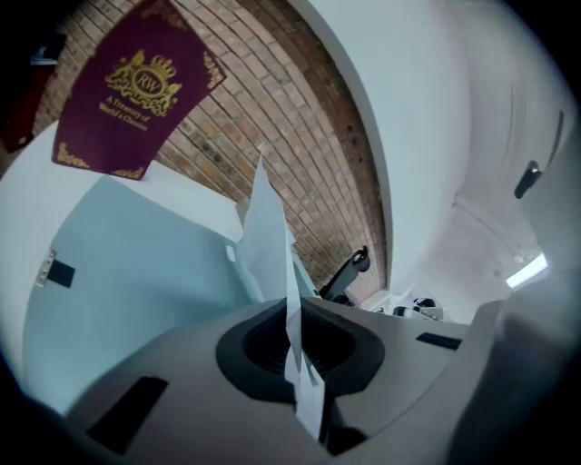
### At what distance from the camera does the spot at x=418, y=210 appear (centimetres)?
Approx. 94.9 centimetres.

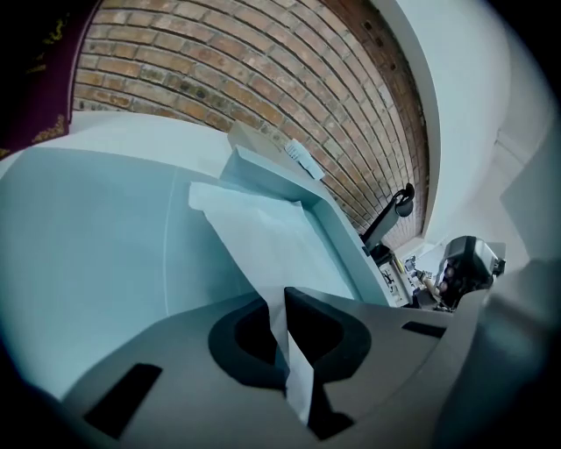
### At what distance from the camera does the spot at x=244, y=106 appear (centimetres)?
Approx. 33.9 centimetres.

